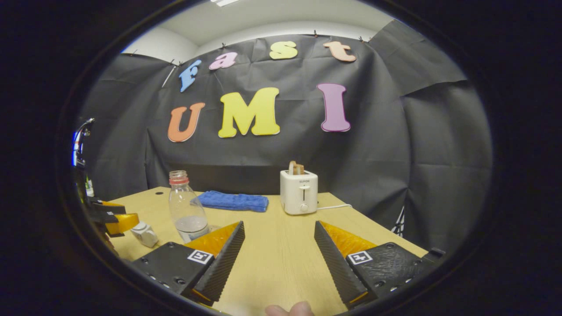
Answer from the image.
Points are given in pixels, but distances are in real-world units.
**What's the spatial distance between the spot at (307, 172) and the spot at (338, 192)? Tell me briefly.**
Close to 260 millimetres.

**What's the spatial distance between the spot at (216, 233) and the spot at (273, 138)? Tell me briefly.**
Close to 638 millimetres.

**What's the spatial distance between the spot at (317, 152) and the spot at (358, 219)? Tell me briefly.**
Close to 407 millimetres.

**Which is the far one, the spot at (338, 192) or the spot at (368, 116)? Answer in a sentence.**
I think the spot at (338, 192).

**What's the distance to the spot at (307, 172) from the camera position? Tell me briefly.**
Somewhere near 584 millimetres.

